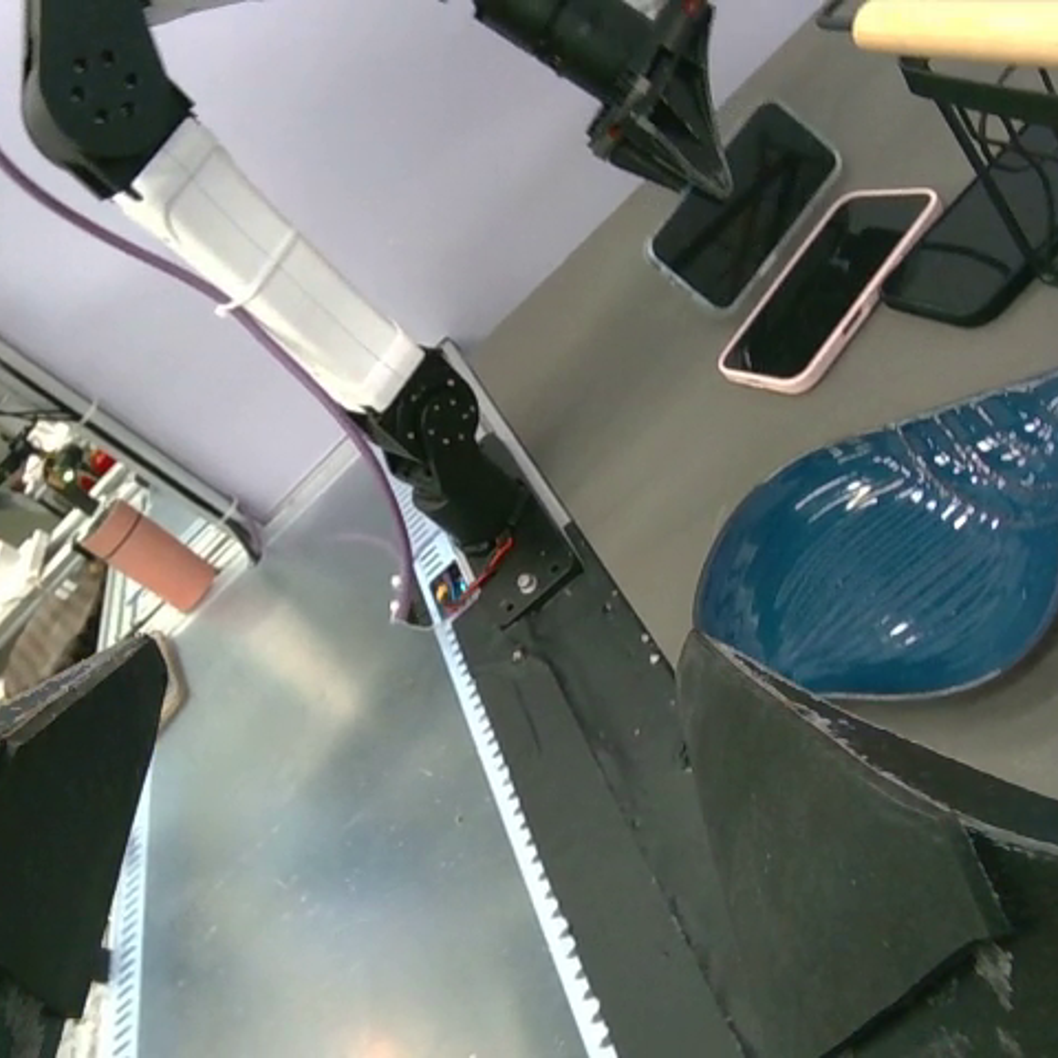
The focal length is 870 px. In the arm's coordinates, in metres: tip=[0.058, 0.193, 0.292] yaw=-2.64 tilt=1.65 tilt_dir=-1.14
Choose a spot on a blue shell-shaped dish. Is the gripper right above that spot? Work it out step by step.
Blue shell-shaped dish: at (895, 567)
Going straight down, the gripper lands at: (961, 1038)
Error right in the image ≈ 0.055 m (measured parallel to the ground, though from here the point appears left of the landing spot)
Error up in the image ≈ 0.179 m
Image right, in the arm's axes = (cos(yaw), sin(yaw)) = (cos(-2.64), sin(-2.64)) = (-0.877, -0.481)
Image up, in the arm's axes = (-sin(yaw), cos(yaw)) = (0.481, -0.877)
Move = error right · image right + error up · image up = 0.055 · (-0.877, -0.481) + 0.179 · (0.481, -0.877) = (0.038, -0.183) m
Goal = tip + move = (0.058, 0.193) + (0.038, -0.183) = (0.096, 0.010) m
Length of the move = √(0.038² + (-0.183)²) = 0.187 m
Lined up (within 0.02 m)? 0.187 ≥ 0.02, so no
